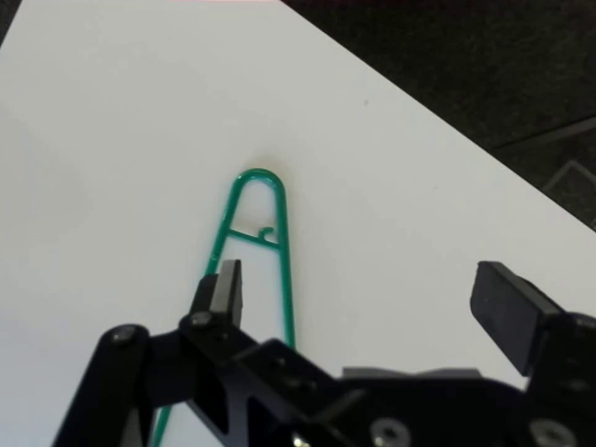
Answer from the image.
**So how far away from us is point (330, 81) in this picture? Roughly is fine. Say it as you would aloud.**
Thirty-five centimetres.

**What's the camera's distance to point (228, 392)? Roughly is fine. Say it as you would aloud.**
Ten centimetres.

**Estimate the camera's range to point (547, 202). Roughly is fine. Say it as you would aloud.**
Thirty-eight centimetres.

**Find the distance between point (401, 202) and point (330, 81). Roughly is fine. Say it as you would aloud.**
Twelve centimetres.

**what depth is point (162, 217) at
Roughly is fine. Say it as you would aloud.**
Thirty-seven centimetres.

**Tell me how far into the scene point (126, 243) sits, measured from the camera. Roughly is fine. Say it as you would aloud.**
Thirty-seven centimetres.

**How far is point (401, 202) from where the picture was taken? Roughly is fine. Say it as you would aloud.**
Thirty-eight centimetres.

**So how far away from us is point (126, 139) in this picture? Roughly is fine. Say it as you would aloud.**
Thirty-five centimetres.

